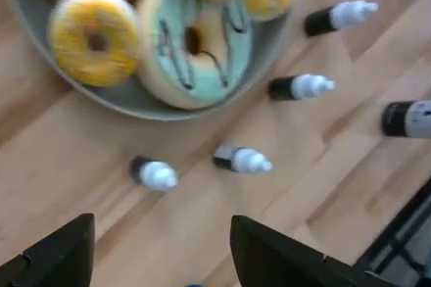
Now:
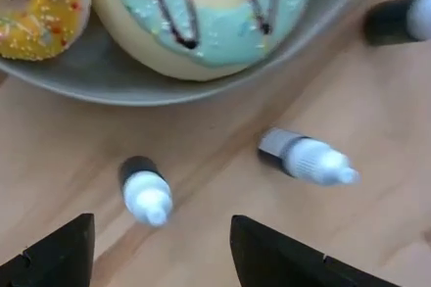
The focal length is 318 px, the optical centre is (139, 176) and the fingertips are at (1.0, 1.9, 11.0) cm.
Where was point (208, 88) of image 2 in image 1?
[192, 114]
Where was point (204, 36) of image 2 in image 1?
[195, 84]
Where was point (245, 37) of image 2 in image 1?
[215, 87]
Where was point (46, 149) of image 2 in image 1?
[84, 146]
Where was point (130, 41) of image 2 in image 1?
[154, 83]
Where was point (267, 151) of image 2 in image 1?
[220, 157]
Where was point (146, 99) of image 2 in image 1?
[157, 116]
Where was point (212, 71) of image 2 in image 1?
[197, 103]
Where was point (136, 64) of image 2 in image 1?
[150, 97]
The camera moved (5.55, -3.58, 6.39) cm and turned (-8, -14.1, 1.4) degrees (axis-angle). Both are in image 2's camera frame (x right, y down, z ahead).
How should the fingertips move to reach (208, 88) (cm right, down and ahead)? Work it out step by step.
Match in image 1: (192, 114)
Lens distortion: small
Corrected for the turn = (192, 114) rotated by (8, 14.1, -1.4) degrees = (280, 57)
Parallax in x = 280 - 208 = 72 px
Pixels from centre = 280 - 139 = 141 px
Depth = (focal length × move right - pixels from centre × move ahead) / parallax = (318 × 5.55 - 141 × 6.39) / 72 = (1764.9 - 900.99) / 72 = 863.91 / 72 = 12.0 cm
Right of the camera = (x - centre x) × depth / focal length = (208 - 139) × 12.0 / 318 = 2.6 cm
Down from the camera = (y - centre y) × depth / focal length = (88 - 176) × 12.0 / 318 = -3.3 cm
From the fingertips = (right, down, depth) - fingertips = (2.6, -3.3, 12.0) - (1.0, 1.9, 11.0) = (1.6, -5.2, 1.0) cm
Would closing now pinch that exact spot? no
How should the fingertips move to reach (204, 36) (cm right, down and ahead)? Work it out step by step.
Match in image 1: (195, 84)
Lens distortion: small
Corrected for the turn = (195, 84) rotated by (8, 14.1, -1.4) degrees = (284, 21)
Parallax in x = 284 - 204 = 80 px
Pixels from centre = 284 - 139 = 145 px
Depth = (focal length × move right - pixels from centre × move ahead) / parallax = (318 × 5.55 - 145 × 6.39) / 80 = (1764.9 - 926.55) / 80 = 838.35 / 80 = 10.5 cm
Right of the camera = (x - centre x) × depth / focal length = (204 - 139) × 10.5 / 318 = 2.1 cm
Down from the camera = (y - centre y) × depth / focal length = (36 - 176) × 10.5 / 318 = -4.6 cm
From the fingertips = (right, down, depth) - fingertips = (2.1, -4.6, 10.5) - (1.0, 1.9, 11.0) = (1.1, -6.5, -0.5) cm
Would closing now pinch that exact spot? no
